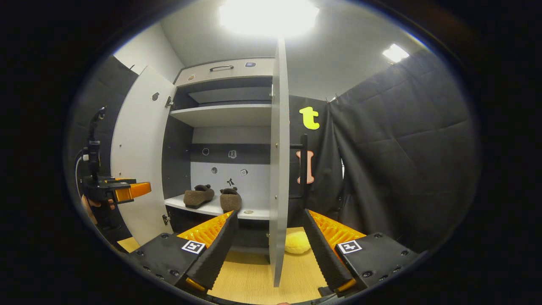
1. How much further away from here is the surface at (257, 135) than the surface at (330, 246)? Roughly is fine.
684mm
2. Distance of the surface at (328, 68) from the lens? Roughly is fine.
1040mm
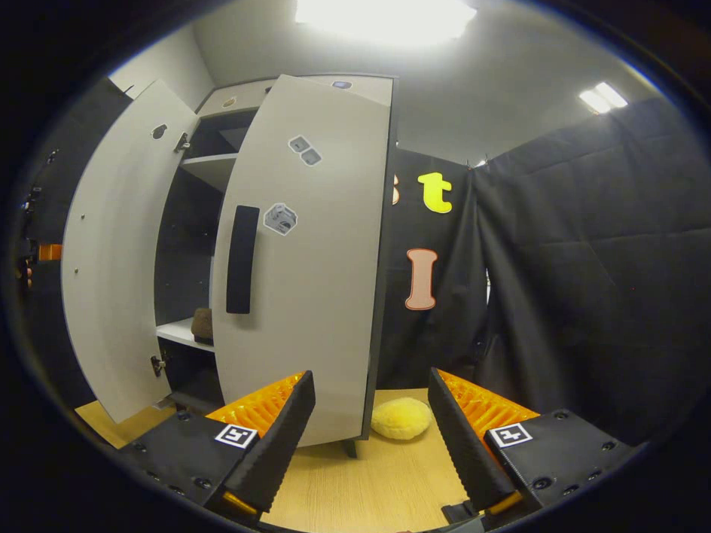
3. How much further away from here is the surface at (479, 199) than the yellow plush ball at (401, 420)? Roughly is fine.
557mm
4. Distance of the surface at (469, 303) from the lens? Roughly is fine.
1033mm
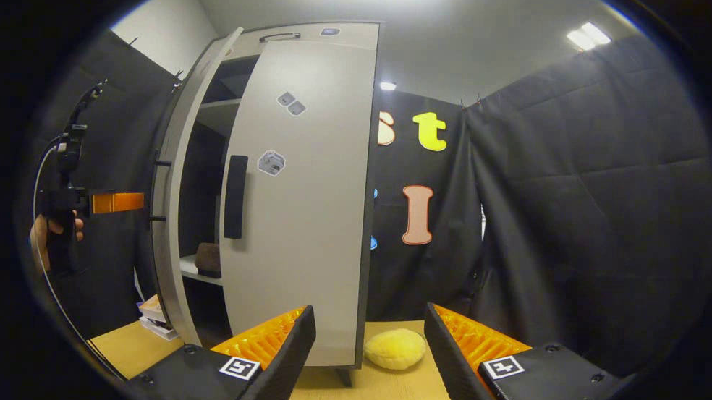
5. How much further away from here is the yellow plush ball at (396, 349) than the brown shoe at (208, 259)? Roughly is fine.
141mm
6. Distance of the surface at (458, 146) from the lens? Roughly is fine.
1116mm
